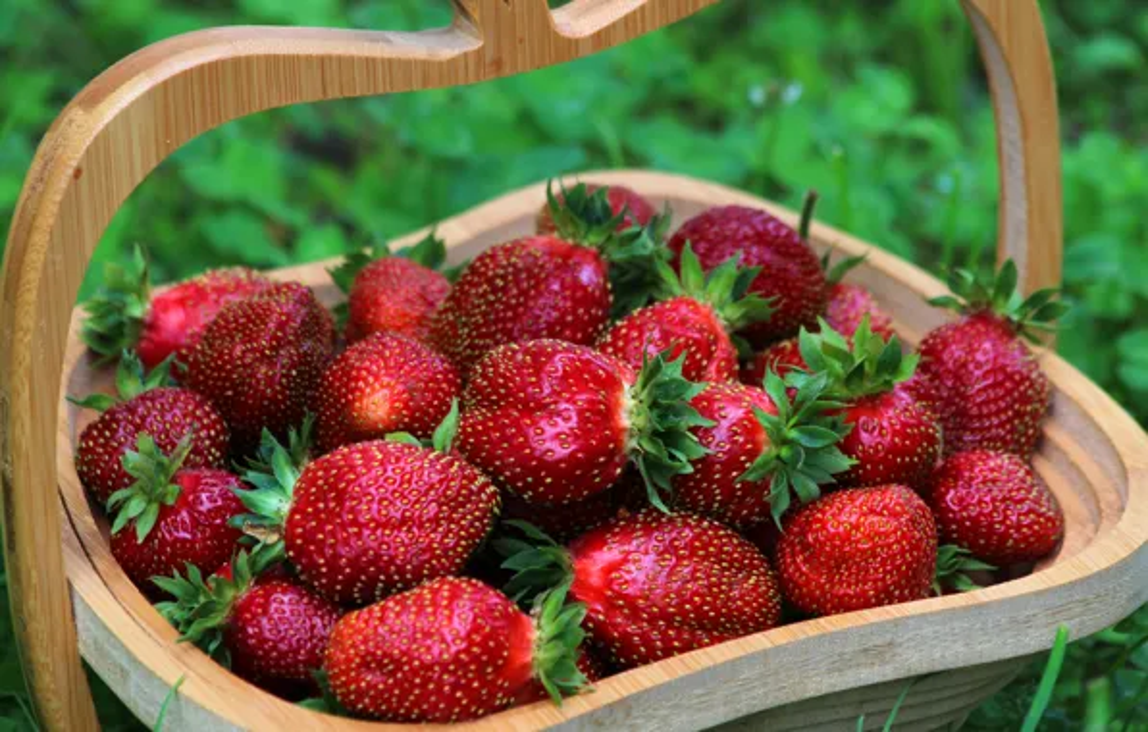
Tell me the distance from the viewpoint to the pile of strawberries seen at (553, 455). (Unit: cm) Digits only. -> 50
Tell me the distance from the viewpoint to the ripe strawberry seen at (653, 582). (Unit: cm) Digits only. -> 50
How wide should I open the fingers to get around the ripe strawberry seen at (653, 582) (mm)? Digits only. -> 30
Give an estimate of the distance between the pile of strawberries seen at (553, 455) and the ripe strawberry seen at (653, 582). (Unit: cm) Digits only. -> 3
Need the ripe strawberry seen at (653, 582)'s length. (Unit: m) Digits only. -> 0.05
